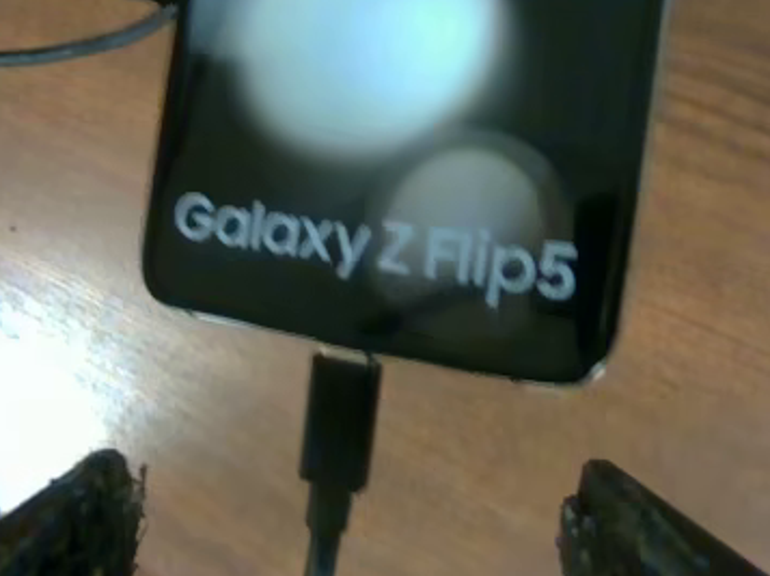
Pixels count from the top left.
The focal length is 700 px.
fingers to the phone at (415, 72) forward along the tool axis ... 2 centimeters
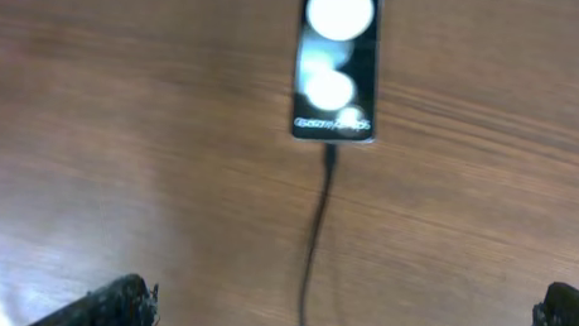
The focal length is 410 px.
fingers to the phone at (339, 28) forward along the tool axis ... 30 centimeters
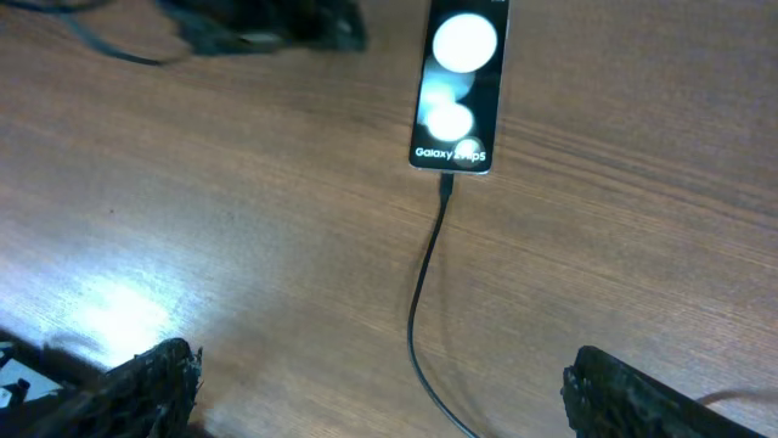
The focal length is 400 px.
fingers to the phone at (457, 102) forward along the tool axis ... 28 centimeters
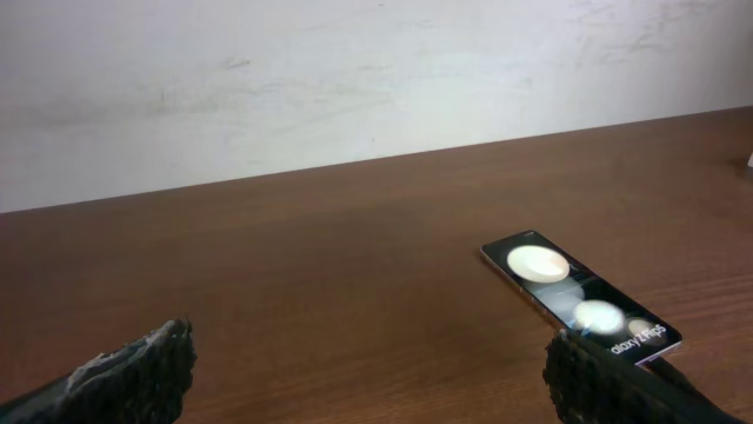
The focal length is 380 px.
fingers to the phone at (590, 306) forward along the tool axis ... 18 centimeters
